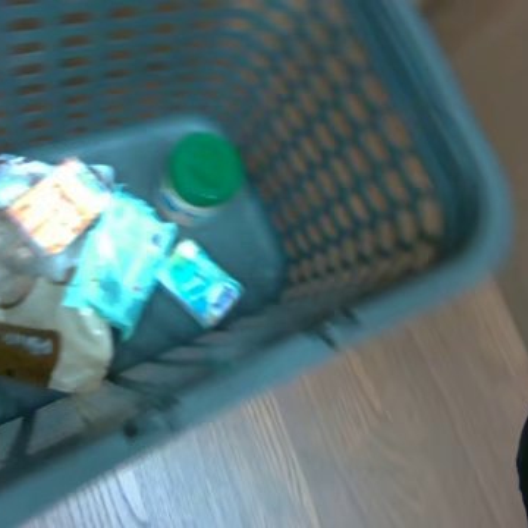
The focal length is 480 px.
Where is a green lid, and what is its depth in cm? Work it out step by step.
Pixel: (206, 166)
Opposite edges: (179, 144), (231, 195)
Size in pixels = sqrt((231 - 179)^2 + (195 - 144)^2) = 73 px
Actual size: about 6.5 cm
Depth = focal length * actual size / size in pixels = 480 * 6.5 / 73 = 42.7 cm
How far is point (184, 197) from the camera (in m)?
0.429
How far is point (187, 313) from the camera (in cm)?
46.9
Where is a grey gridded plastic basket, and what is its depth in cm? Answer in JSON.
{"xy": [363, 229], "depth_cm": 40.2}
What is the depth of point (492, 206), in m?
0.301
